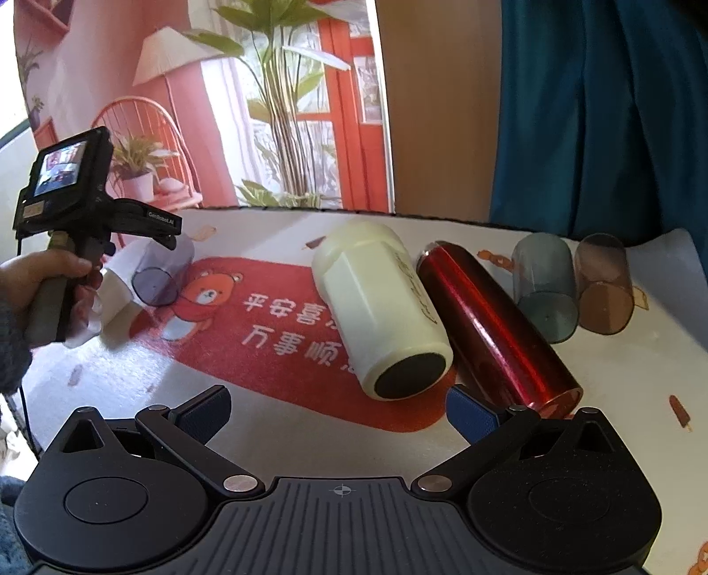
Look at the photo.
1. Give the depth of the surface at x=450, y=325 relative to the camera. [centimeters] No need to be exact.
about 26 cm
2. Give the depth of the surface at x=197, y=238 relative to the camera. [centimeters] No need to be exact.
about 52 cm
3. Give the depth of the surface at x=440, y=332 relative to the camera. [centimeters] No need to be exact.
about 21 cm
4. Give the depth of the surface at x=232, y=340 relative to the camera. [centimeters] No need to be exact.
about 32 cm
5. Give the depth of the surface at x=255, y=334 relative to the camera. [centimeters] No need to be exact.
about 32 cm
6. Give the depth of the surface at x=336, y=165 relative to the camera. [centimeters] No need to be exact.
about 67 cm
